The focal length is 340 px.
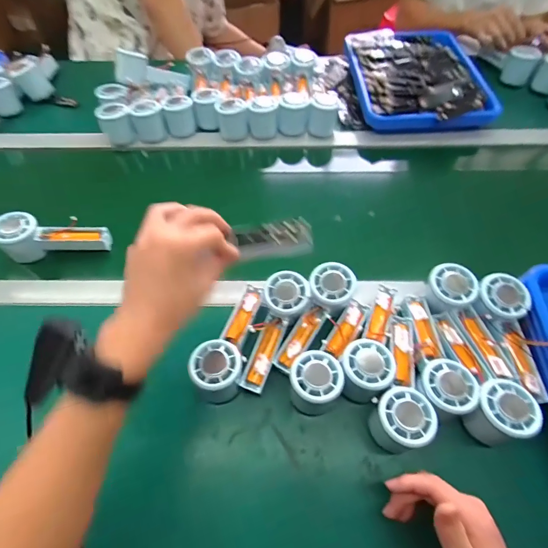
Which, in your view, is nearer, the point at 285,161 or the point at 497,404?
the point at 497,404

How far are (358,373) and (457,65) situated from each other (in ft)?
2.38

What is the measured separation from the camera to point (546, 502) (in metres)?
0.36

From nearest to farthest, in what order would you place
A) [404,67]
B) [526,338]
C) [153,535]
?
1. [153,535]
2. [526,338]
3. [404,67]

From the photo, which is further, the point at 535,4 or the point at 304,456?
the point at 535,4

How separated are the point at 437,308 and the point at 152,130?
598 mm

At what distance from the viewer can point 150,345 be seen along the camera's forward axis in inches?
11.11

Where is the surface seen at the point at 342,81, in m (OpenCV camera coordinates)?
(0.153, -0.430, 0.757)

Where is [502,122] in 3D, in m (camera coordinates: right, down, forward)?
(0.557, -0.368, 0.825)

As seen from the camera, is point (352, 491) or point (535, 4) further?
point (535, 4)

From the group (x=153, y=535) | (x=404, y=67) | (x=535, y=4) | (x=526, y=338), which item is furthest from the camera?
(x=535, y=4)

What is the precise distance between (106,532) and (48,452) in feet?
0.49

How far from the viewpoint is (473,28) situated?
0.77 m

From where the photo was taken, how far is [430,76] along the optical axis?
2.252ft

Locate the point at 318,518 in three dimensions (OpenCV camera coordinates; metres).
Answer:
(0.047, 0.258, 0.358)

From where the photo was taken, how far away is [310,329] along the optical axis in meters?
0.43

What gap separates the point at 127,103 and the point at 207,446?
0.62 metres

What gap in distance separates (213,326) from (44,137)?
2.268 ft

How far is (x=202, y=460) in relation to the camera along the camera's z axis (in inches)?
15.08

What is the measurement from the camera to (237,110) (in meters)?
0.63

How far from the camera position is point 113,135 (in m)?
0.66

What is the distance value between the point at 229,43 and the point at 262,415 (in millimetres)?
1369

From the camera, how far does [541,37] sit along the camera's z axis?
2.402 feet
